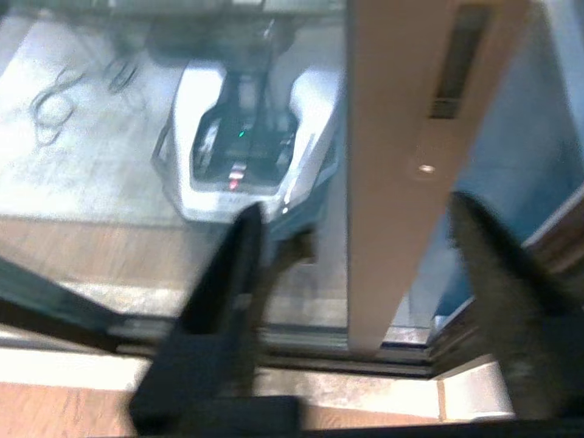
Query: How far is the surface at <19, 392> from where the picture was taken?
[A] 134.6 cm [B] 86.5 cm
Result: A
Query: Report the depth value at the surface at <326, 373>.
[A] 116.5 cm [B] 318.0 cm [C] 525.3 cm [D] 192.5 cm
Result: A
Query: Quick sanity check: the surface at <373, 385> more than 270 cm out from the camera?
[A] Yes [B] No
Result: B
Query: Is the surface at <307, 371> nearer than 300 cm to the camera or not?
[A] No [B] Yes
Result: B
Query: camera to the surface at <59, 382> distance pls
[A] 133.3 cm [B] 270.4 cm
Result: A
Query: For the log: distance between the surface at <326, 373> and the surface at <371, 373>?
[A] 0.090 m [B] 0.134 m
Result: B
